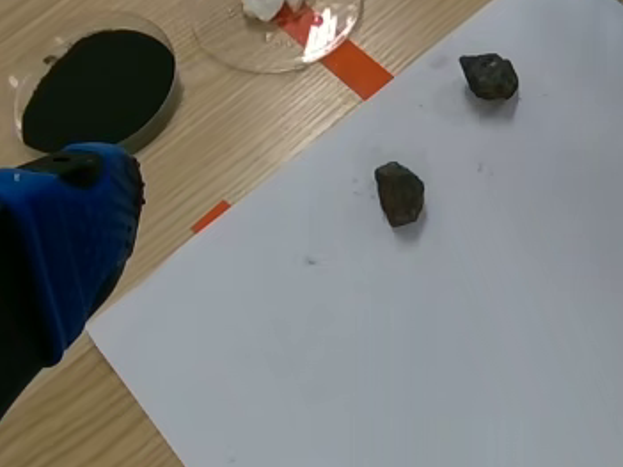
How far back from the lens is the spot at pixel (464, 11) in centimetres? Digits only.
35.2
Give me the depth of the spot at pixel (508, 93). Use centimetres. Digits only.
31.9
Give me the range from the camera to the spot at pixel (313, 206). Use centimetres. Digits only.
31.5
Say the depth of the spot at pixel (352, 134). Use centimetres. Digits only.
32.8
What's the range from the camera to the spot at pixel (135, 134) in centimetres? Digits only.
33.6
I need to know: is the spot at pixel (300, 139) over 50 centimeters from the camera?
no
